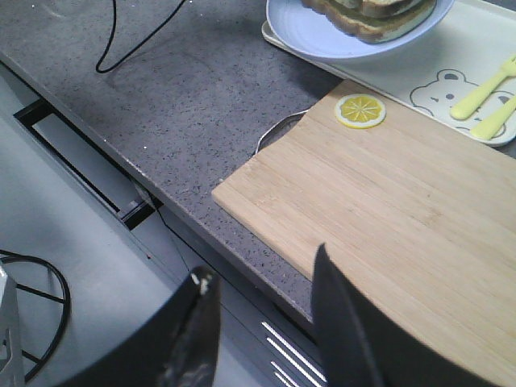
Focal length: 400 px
Input: Hit the lemon from its left side, as seen in the image: would it move toward the picture's middle?
Output: no
Input: If arms enter from the left and right edges of the photo and the nearer arm always does the grasp, should the left arm take the lemon?
Output: no
